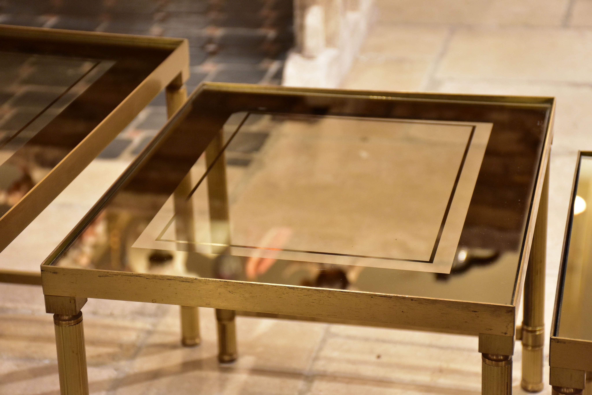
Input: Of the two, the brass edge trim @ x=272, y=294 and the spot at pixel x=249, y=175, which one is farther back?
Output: The spot at pixel x=249, y=175.
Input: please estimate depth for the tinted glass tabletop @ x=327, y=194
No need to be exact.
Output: 126 cm.
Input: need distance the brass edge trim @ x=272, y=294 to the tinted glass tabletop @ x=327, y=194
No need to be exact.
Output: 22 cm.
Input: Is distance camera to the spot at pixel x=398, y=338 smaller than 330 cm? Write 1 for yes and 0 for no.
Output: 1
